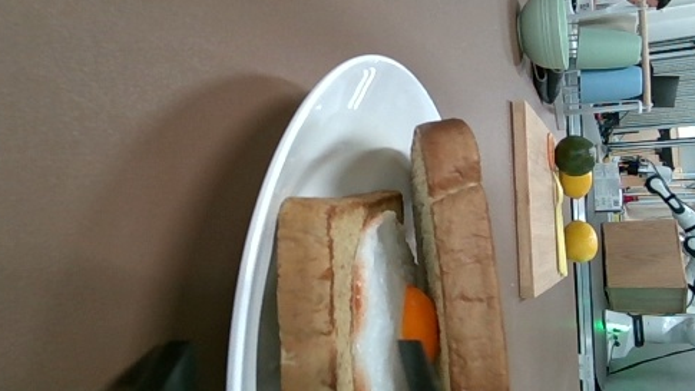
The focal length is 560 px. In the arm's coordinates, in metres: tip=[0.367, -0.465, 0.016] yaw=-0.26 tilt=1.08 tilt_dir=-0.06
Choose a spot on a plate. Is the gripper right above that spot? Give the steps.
Plate: at (346, 143)
Spot straight below the gripper: (288, 365)
Offset right in the image ~ 0.061 m
Offset up in the image ~ 0.073 m
Image right, in the arm's axes = (cos(yaw), sin(yaw)) = (cos(-0.26), sin(-0.26)) = (0.966, -0.257)
Image up, in the arm's axes = (-sin(yaw), cos(yaw)) = (0.257, 0.966)
Move = offset right * image right + offset up * image up = 0.061 * (0.966, -0.257) + 0.073 * (0.257, 0.966) = (0.078, 0.055) m
Target = tip + move = (0.367, -0.465) + (0.078, 0.055) = (0.445, -0.410) m
Distance to move = sqrt(0.078**2 + 0.055**2) = 0.095 m
Lined up (within 0.02 m)? 0.095 >= 0.02, so no
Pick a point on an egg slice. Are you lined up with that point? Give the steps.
Egg slice: at (384, 264)
Spot straight below the gripper: (288, 365)
Offset right in the image ~ 0.050 m
Offset up in the image ~ 0.026 m
Image right, in the arm's axes = (cos(yaw), sin(yaw)) = (cos(-0.26), sin(-0.26)) = (0.966, -0.257)
Image up, in the arm's axes = (-sin(yaw), cos(yaw)) = (0.257, 0.966)
Move = offset right * image right + offset up * image up = 0.050 * (0.966, -0.257) + 0.026 * (0.257, 0.966) = (0.055, 0.012) m
Target = tip + move = (0.367, -0.465) + (0.055, 0.012) = (0.422, -0.453) m
Distance to move = sqrt(0.055**2 + 0.012**2) = 0.056 m
Lined up (within 0.02 m)? 0.056 >= 0.02, so no
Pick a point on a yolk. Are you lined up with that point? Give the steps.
Yolk: at (419, 315)
Spot straight below the gripper: (288, 365)
Offset right in the image ~ 0.059 m
Offset up in the image ~ 0.006 m
Image right, in the arm's axes = (cos(yaw), sin(yaw)) = (cos(-0.26), sin(-0.26)) = (0.966, -0.257)
Image up, in the arm's axes = (-sin(yaw), cos(yaw)) = (0.257, 0.966)
Move = offset right * image right + offset up * image up = 0.059 * (0.966, -0.257) + 0.006 * (0.257, 0.966) = (0.059, -0.009) m
Target = tip + move = (0.367, -0.465) + (0.059, -0.009) = (0.426, -0.474) m
Distance to move = sqrt(0.059**2 + (-0.009)**2) = 0.060 m
Lined up (within 0.02 m)? 0.060 >= 0.02, so no
